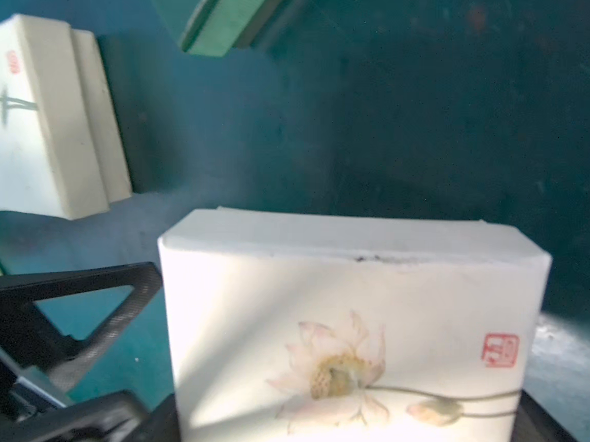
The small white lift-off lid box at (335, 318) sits 3.6 cm from the gripper's fingertips.
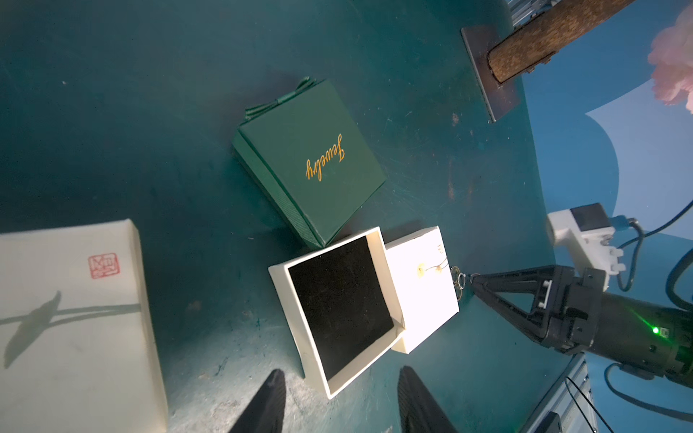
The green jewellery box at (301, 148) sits 11.9 cm from the gripper's fingertips.
